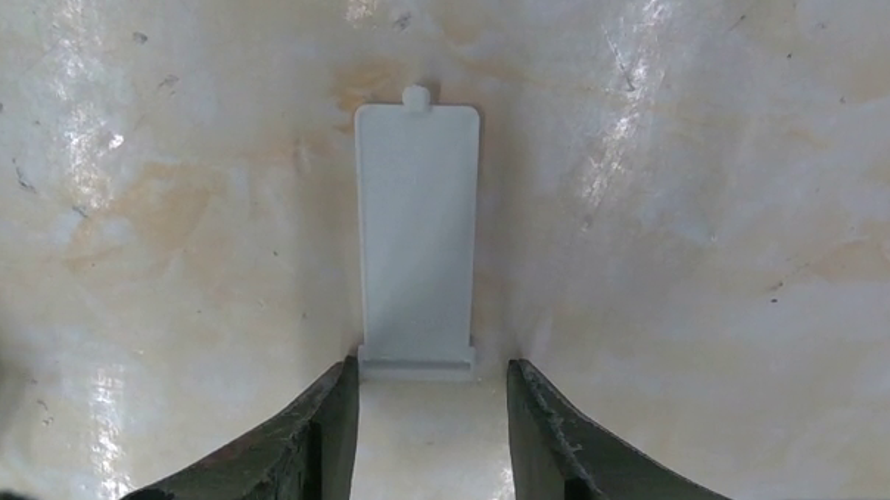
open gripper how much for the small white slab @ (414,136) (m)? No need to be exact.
0.02 m
